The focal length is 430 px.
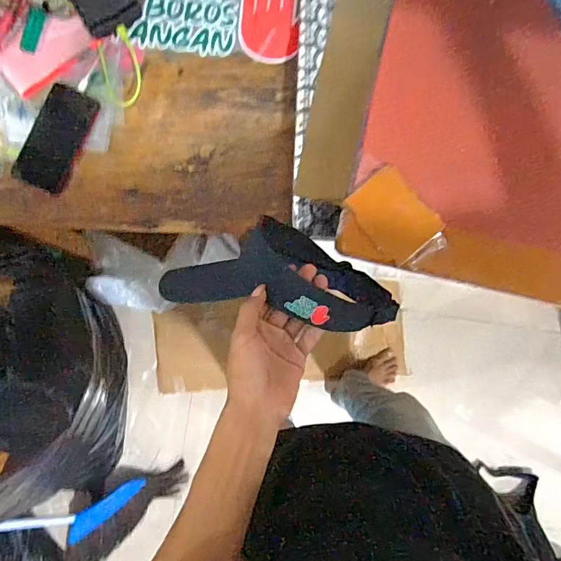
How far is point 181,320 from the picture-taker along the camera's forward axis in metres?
1.28

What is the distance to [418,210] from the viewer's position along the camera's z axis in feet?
1.50

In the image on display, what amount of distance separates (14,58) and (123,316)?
2.590ft

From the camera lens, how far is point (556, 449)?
1.44 metres

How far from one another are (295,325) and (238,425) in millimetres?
114

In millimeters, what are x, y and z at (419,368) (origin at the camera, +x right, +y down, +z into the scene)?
(412, 272, 1366)

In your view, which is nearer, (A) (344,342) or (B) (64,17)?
(B) (64,17)

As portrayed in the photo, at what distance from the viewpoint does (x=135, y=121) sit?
62.5cm

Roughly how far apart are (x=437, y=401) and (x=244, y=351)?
1.16 m

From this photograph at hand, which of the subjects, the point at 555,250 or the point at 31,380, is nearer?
the point at 555,250

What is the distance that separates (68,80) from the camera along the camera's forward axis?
61.5 cm

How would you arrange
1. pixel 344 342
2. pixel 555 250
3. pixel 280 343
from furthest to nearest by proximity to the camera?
pixel 344 342
pixel 555 250
pixel 280 343

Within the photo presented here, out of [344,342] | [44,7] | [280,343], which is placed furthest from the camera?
[344,342]

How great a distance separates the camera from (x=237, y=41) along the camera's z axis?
0.66 meters

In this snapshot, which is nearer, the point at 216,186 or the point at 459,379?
the point at 216,186

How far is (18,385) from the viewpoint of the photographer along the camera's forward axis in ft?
2.05

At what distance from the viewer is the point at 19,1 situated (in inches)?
23.84

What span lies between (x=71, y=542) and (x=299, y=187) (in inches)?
49.53

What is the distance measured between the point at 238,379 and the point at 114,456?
3.412ft

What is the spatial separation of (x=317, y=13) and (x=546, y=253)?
1.410 feet

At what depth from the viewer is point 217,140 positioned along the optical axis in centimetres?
64.4

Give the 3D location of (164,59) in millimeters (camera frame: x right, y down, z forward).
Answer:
(-175, -325, 638)

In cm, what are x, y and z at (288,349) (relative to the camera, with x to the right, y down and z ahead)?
(0.5, 6.9, 42.6)
